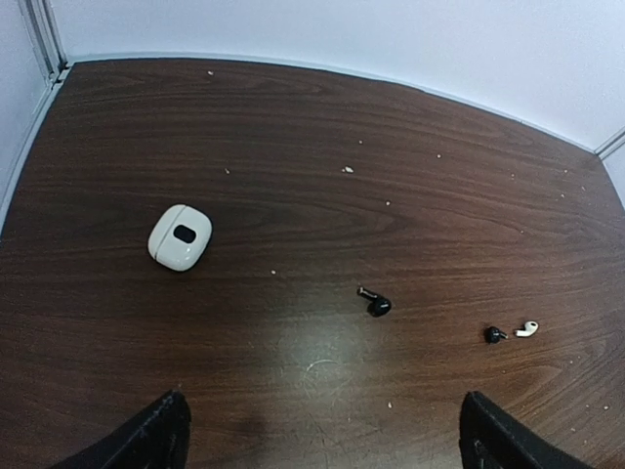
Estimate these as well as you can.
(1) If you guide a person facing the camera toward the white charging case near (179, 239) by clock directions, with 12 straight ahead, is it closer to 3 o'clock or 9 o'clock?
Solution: 3 o'clock
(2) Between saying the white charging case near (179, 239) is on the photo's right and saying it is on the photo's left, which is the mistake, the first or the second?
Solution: the first
